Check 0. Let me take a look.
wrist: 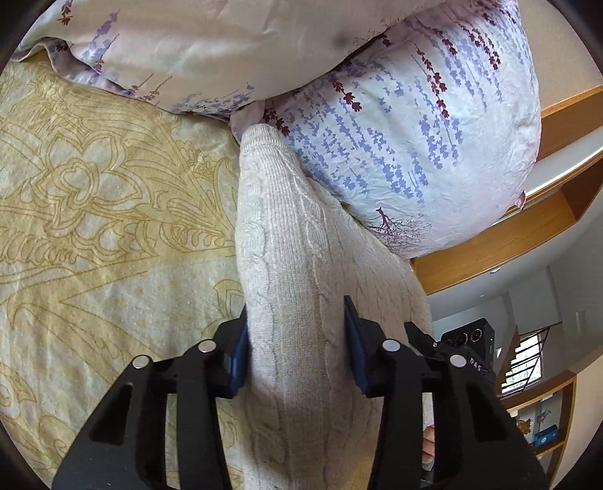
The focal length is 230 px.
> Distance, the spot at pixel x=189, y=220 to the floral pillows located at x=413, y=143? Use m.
0.194 m
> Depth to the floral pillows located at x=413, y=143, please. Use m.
0.180 m
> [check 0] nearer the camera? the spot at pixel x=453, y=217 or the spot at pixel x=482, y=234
the spot at pixel x=453, y=217
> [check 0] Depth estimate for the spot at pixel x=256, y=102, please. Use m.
0.163 m
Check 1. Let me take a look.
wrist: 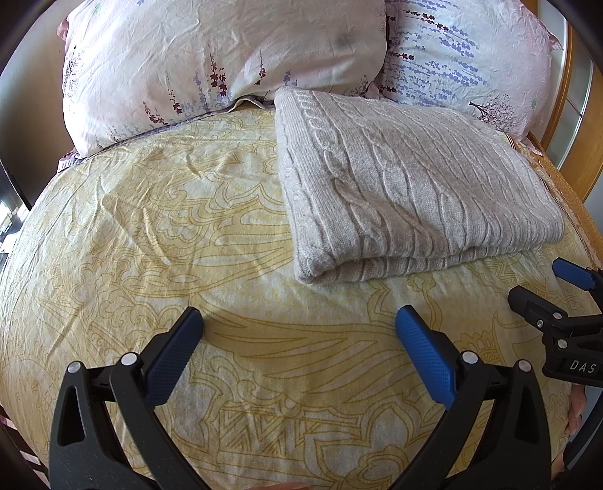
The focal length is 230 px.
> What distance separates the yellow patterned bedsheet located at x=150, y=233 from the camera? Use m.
0.146 m
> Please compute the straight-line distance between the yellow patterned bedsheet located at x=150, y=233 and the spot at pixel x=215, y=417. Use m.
0.131 m
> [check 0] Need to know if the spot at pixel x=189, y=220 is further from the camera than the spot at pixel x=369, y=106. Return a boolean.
false
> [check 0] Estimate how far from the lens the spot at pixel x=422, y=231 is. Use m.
0.284 m
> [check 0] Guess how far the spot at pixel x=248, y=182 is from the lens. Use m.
0.123 m
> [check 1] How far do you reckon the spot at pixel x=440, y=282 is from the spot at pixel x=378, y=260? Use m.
0.049 m
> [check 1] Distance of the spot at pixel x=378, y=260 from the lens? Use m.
0.112 m
